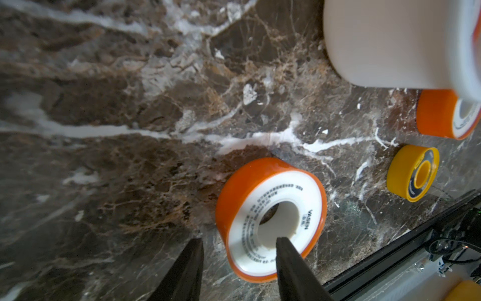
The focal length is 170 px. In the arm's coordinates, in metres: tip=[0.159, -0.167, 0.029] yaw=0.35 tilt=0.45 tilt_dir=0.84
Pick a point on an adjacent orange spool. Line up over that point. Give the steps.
Adjacent orange spool: pixel (266, 184)
Going straight down, the gripper lands at: (238, 245)
Gap right in the image: about 0.016 m
Gap up in the image: about 0.032 m
Image right, in the arm's axes = (cos(yaw), sin(yaw)) = (cos(0.35), sin(0.35)) = (0.939, 0.343)
Image up, in the arm's axes = (-sin(yaw), cos(yaw)) = (-0.343, 0.939)
Move = gap right * image right + gap up * image up = 0.016 * (0.939, 0.343) + 0.032 * (-0.343, 0.939) = (0.004, 0.036) m
Goal = tip + move = (0.159, -0.167) + (0.004, 0.036) = (0.163, -0.131) m
Distance to move = sqrt(0.004^2 + 0.036^2) = 0.036 m
Already lined up (within 0.02 m)? 0.036 >= 0.02, so no
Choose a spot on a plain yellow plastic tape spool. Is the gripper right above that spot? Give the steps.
Plain yellow plastic tape spool: pixel (413, 168)
Going straight down, the gripper lands at: (238, 245)
Gap right in the image: about 0.188 m
Gap up in the image: about 0.012 m
Image right, in the arm's axes = (cos(yaw), sin(yaw)) = (cos(0.35), sin(0.35)) = (0.939, 0.343)
Image up, in the arm's axes = (-sin(yaw), cos(yaw)) = (-0.343, 0.939)
Move = gap right * image right + gap up * image up = 0.188 * (0.939, 0.343) + 0.012 * (-0.343, 0.939) = (0.172, 0.076) m
Goal = tip + move = (0.159, -0.167) + (0.172, 0.076) = (0.331, -0.091) m
Distance to move = sqrt(0.172^2 + 0.076^2) = 0.188 m
Lined up (within 0.02 m)? 0.188 >= 0.02, so no
